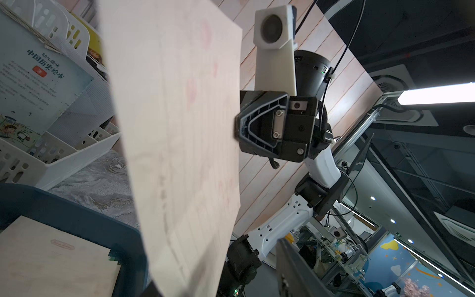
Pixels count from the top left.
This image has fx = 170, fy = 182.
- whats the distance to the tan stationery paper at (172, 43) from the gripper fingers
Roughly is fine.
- 9cm
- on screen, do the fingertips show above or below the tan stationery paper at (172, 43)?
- below
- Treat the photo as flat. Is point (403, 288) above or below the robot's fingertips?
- below
